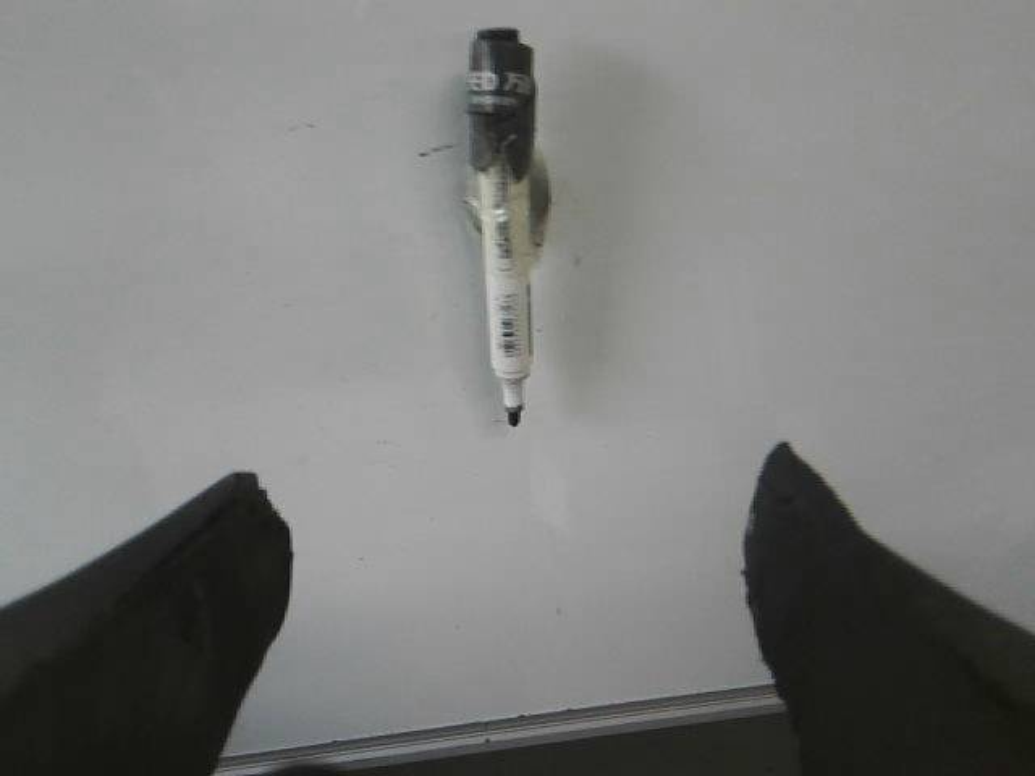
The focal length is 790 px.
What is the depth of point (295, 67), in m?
0.256
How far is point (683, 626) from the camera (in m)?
0.365
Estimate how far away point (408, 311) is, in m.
0.292
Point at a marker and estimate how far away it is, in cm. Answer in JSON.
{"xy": [508, 193], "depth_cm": 24.8}
